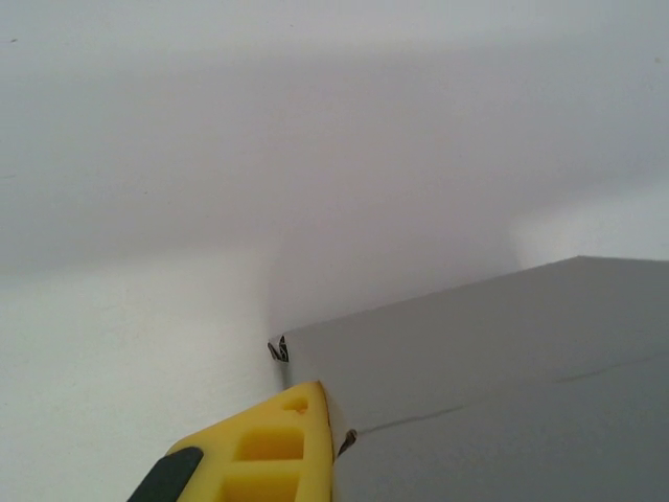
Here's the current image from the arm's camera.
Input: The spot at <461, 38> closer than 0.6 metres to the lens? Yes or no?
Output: Yes
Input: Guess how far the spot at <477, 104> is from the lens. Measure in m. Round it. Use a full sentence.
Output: The distance between the lens and the spot at <477, 104> is 0.25 metres.
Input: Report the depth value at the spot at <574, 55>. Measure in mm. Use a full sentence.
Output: The distance from the camera to the spot at <574, 55> is 269 millimetres.
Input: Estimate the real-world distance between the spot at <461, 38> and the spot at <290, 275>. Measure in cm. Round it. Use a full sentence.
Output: The vector from the spot at <461, 38> to the spot at <290, 275> has a length of 18 centimetres.
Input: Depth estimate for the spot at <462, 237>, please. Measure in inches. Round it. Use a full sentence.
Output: The range from the camera to the spot at <462, 237> is 9 inches.
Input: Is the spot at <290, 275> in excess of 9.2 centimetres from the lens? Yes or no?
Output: Yes
